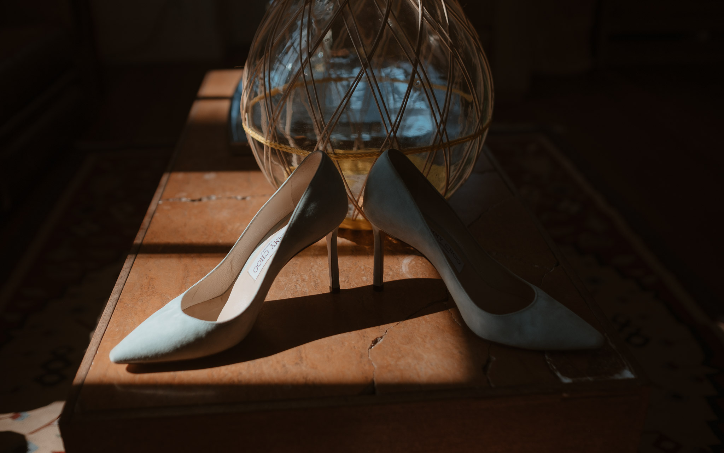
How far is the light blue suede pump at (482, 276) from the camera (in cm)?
60.7
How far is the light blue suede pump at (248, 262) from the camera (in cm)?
58.7
